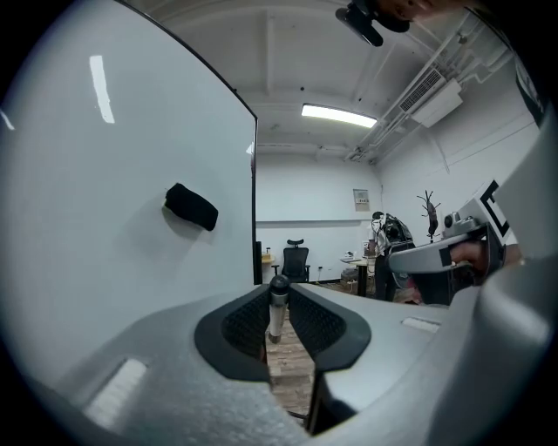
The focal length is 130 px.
Camera distance of pixel 385,148? Approximately 243.6 centimeters
Is the camera more than 100 centimeters away from pixel 291,241? True or false? True
20 centimeters: is pixel 246,238 farther than that from the camera? True or false? True
In this image, is pixel 247,146 over 25 centimeters away from the camera? True or false? True
